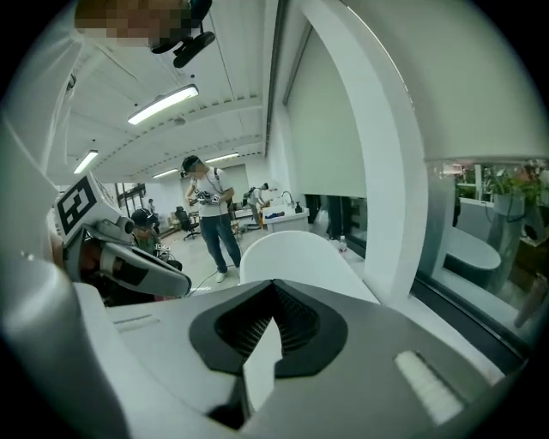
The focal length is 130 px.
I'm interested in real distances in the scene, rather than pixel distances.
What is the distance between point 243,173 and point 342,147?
450.6 cm

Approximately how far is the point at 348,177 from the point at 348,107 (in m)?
0.486

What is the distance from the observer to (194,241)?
3.526 metres

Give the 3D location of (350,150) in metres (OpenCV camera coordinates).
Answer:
(0.530, -0.464, 0.757)

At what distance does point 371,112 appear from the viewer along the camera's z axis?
37.6cm

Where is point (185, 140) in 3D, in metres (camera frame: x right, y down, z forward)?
(-2.425, -2.137, 2.837)

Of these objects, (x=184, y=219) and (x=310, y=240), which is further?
(x=184, y=219)

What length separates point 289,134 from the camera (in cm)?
195.9

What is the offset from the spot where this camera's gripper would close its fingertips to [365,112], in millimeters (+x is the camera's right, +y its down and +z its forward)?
(413, -516, 295)

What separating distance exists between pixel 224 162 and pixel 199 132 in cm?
191.6

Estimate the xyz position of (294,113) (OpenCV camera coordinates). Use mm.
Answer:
(308, -1531, 1584)

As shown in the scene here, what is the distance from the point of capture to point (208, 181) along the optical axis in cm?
142.5

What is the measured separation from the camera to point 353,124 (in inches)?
25.30

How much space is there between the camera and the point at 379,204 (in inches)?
18.96

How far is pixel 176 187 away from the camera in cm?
424.1

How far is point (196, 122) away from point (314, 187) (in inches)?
102.77

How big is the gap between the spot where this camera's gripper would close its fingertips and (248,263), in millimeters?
891

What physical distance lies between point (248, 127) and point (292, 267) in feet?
12.257

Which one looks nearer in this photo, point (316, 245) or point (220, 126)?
point (316, 245)

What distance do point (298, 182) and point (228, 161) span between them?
3704mm

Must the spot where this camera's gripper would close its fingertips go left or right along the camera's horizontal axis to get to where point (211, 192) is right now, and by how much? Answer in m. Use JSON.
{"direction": "left", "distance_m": 0.742}

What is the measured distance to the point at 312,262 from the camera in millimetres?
1058

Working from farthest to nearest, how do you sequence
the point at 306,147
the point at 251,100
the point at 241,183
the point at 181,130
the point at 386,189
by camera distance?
the point at 241,183 > the point at 181,130 > the point at 251,100 > the point at 306,147 > the point at 386,189

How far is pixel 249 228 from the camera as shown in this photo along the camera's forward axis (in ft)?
13.406

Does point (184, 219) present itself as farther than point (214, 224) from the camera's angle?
Yes

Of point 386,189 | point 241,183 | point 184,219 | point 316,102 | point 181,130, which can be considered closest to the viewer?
point 386,189

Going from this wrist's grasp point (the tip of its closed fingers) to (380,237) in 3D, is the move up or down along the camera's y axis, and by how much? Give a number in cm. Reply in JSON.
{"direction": "down", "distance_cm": 4.3}
